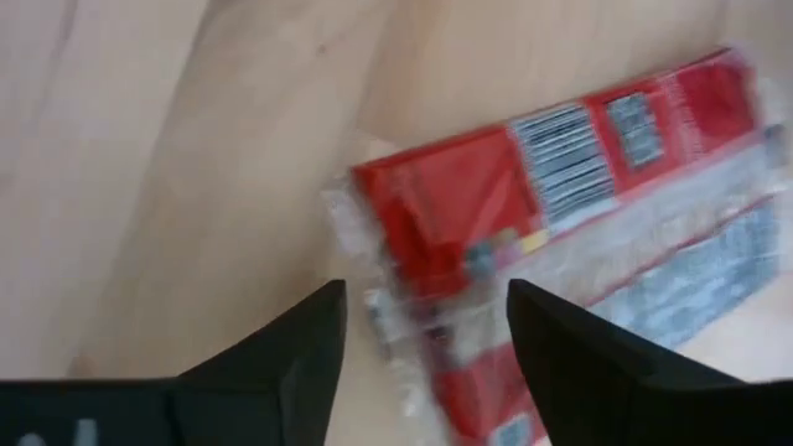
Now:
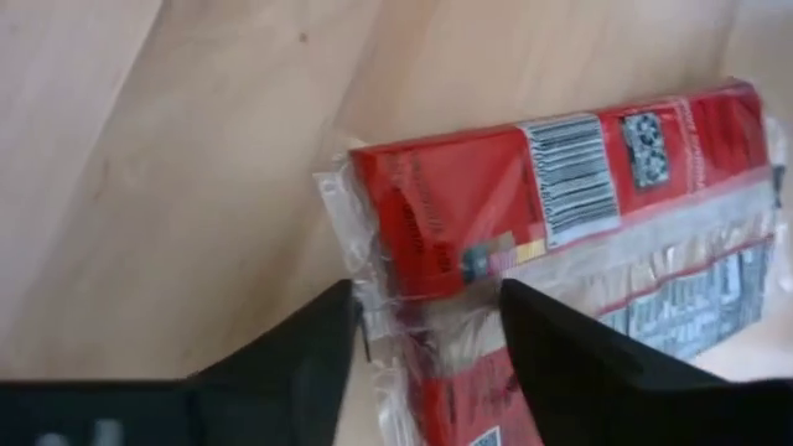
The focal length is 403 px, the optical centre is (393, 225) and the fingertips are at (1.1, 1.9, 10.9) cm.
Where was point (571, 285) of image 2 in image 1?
[579, 269]
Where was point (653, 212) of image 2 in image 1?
[651, 188]
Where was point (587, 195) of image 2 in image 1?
[582, 181]
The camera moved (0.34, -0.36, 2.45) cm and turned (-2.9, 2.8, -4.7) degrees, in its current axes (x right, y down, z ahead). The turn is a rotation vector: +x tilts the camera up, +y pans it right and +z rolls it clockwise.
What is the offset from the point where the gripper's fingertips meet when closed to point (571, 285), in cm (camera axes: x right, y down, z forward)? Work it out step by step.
Match in image 1: (579, 269)
Lens distortion: small
Corrected for the turn = (579, 269) rotated by (2.9, -2.8, 4.7) degrees = (552, 262)
Parallax in y = 262 - 285 = -23 px
Pixels from centre = 262 - 225 = 37 px
Depth = (focal length × move down - pixels from centre × move ahead) / parallax = (403 × (-0.36) - 37 × 2.45) / (-23) = (-145.08 - 90.65) / (-23) = -235.73 / (-23) = 10.2 cm
Right of the camera = (x - centre x) × depth / focal length = (571 - 393) × 10.2 / 403 = 4.5 cm
Down from the camera = (y - centre y) × depth / focal length = (285 - 225) × 10.2 / 403 = 1.5 cm
Offset = (right, down, depth) - fingertips = (4.5, 1.5, 10.2) - (1.1, 1.9, 10.9) = (3.4, -0.4, -0.7) cm
Would closing now pinch that exact spot? maybe
